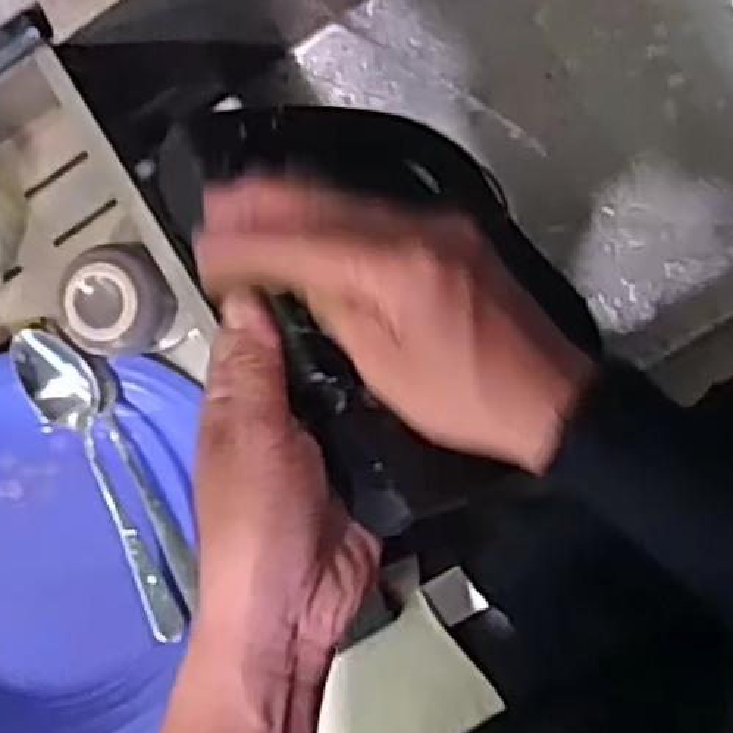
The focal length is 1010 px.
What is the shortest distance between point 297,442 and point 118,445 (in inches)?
9.29

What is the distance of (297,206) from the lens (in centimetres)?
39.5

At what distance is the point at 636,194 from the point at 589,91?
0.262 ft

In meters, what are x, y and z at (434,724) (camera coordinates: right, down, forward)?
(0.038, 0.183, 0.556)

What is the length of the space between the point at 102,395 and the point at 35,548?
0.095m

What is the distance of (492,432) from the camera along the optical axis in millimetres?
384

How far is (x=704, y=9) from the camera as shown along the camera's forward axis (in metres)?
0.628

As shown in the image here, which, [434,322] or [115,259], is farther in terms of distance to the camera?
[115,259]

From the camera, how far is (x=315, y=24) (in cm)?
70.7

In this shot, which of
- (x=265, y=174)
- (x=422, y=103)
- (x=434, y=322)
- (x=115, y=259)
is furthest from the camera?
(x=422, y=103)

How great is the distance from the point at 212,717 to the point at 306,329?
0.144 metres

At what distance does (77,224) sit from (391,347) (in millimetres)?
315

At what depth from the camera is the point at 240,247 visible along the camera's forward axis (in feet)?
1.325

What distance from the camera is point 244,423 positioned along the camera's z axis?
0.405 meters

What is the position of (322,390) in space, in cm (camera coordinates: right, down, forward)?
(-1.6, 0.7, 41.4)

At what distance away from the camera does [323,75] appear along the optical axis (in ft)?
2.343

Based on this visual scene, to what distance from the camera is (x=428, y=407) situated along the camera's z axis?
15.31 inches

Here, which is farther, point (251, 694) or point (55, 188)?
point (55, 188)

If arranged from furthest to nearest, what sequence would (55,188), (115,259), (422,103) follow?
1. (422,103)
2. (55,188)
3. (115,259)

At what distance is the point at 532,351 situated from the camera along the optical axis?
37.5 cm

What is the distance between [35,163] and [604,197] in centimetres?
36.7

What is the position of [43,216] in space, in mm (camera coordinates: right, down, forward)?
(-192, -94, 630)
